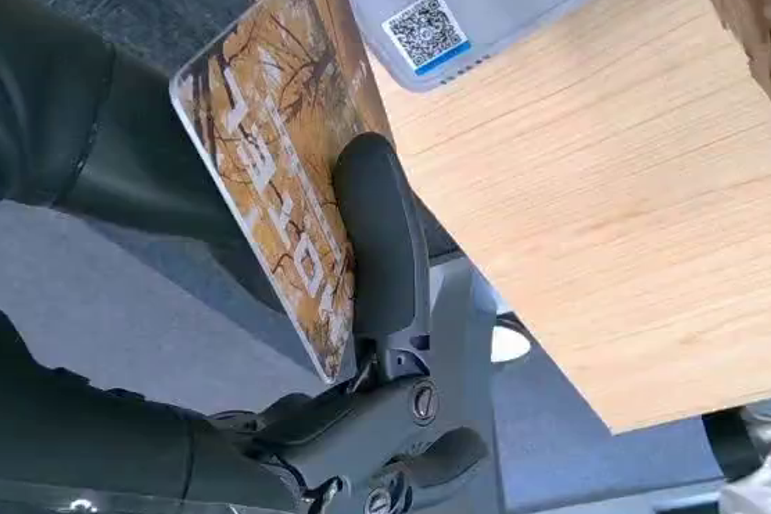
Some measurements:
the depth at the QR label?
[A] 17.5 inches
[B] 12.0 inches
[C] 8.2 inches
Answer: [C] 8.2 inches
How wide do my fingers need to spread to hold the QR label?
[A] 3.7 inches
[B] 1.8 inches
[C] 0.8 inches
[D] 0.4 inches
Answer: [C] 0.8 inches
